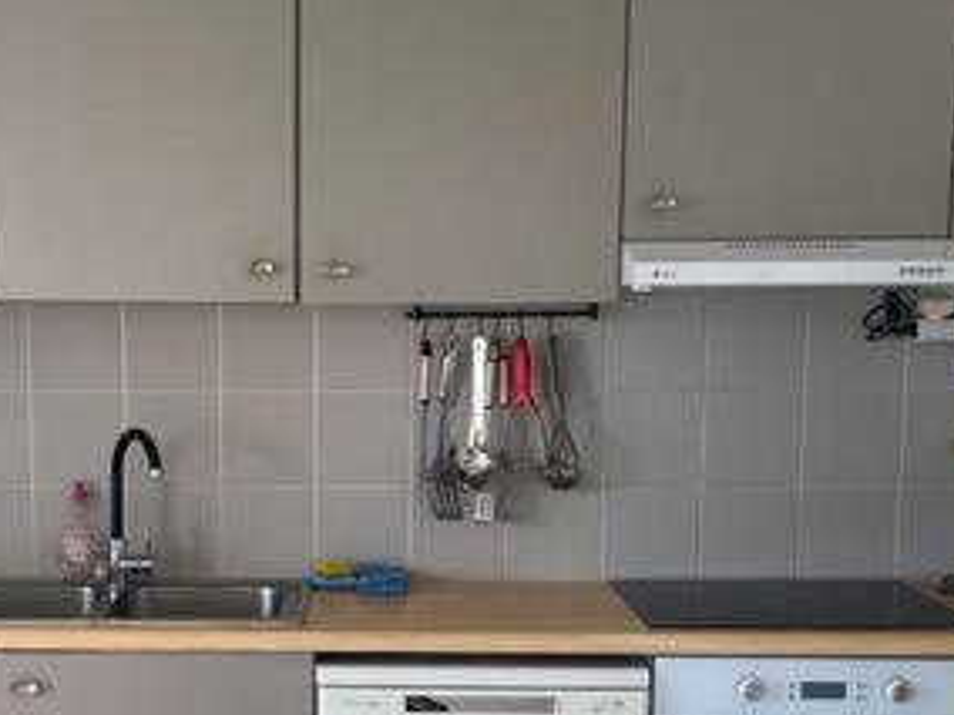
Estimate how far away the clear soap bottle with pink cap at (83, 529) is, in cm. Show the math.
Opposite edges: (87, 479), (81, 580)
Actual span ~ 20.5 cm
Apparent span = sqrt((87 - 81)**2 + (580 - 479)**2) = 101 px
Focal length ~ 1750 px
Depth = focal length * actual span / apparent span = 1750 * 20.5 / 101 = 355.2 cm
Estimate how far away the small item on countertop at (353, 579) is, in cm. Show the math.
Opposite edges: (307, 577), (411, 582)
Actual span ~ 20.9 cm
Apparent span = sqrt((411 - 307)**2 + (582 - 577)**2) = 104 px
Depth = focal length * actual span / apparent span = 1750 * 20.9 / 104 = 351.7 cm
